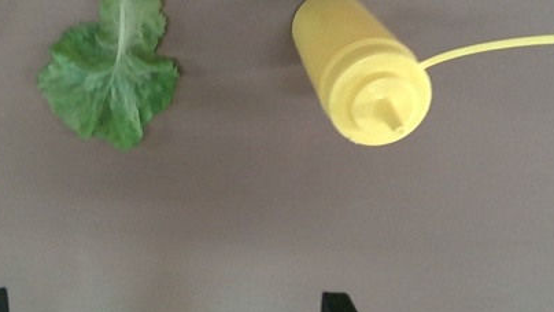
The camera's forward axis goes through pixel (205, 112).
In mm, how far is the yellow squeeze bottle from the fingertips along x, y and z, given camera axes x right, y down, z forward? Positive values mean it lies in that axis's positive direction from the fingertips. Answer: (107, -77, 142)
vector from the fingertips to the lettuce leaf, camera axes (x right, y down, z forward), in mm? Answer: (-77, -87, 310)
